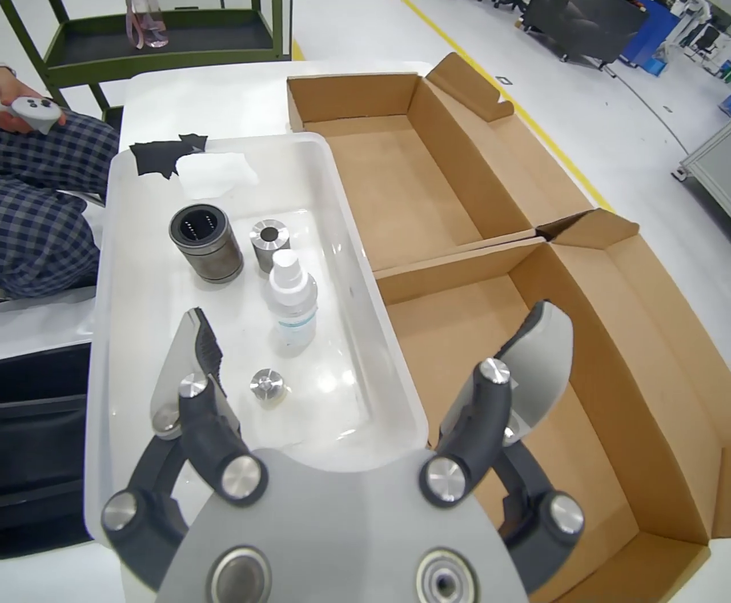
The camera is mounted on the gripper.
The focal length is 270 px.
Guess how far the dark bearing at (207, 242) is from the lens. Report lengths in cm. 24.2cm.
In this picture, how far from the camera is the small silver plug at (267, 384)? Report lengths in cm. 21.7cm.
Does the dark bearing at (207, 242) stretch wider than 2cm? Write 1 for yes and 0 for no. 1
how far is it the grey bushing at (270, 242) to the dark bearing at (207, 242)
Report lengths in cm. 5.6cm.
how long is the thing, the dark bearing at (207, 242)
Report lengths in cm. 8.2cm.
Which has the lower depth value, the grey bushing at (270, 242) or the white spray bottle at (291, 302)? The white spray bottle.
